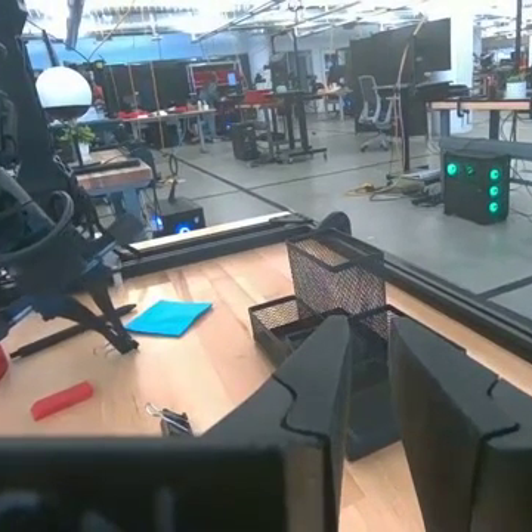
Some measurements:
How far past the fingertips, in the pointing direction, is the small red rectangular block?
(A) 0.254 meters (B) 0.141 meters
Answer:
A
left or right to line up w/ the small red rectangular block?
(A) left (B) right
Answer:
A
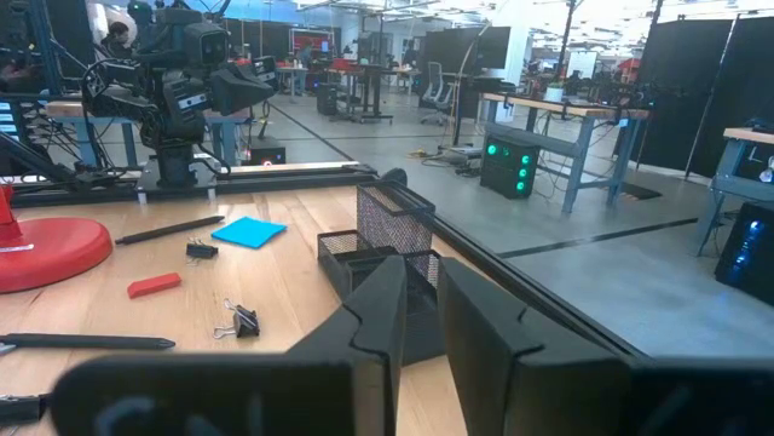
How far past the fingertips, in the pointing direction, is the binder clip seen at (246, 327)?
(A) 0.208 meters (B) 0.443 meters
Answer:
A
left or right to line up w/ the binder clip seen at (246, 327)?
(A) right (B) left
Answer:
B
